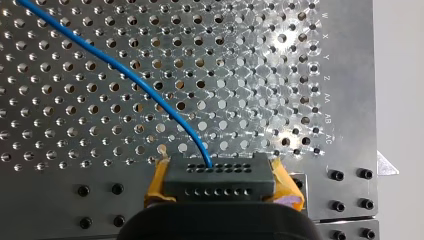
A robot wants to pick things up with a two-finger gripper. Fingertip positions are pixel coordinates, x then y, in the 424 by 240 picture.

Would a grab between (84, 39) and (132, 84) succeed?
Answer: No

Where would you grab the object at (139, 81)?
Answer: [[94, 88], [129, 38]]

